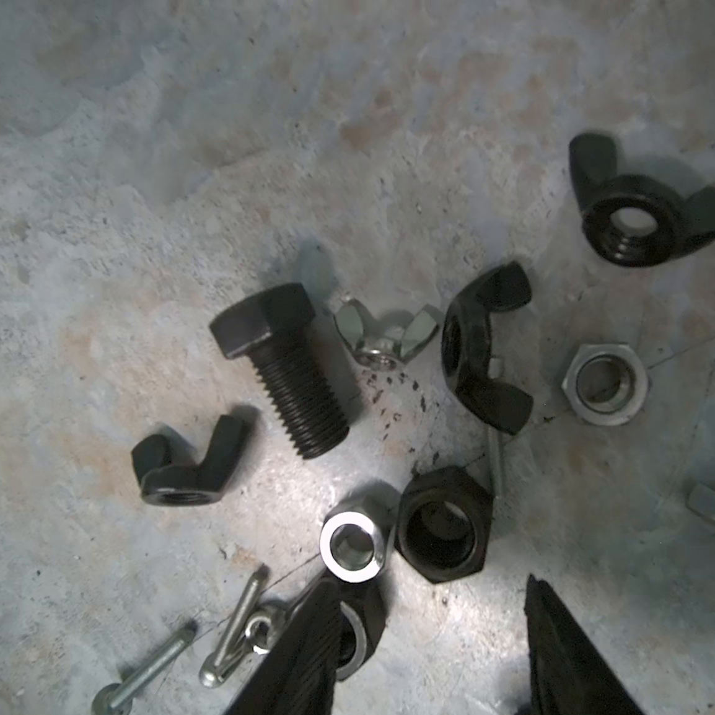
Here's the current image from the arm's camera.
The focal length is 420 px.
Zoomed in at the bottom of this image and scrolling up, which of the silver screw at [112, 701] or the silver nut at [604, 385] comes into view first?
the silver screw
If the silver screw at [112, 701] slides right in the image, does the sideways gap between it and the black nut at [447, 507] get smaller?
yes
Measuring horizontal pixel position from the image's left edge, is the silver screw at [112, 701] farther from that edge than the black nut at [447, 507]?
no
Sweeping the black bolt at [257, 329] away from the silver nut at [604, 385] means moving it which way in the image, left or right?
left
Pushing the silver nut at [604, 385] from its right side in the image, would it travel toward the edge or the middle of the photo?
the middle
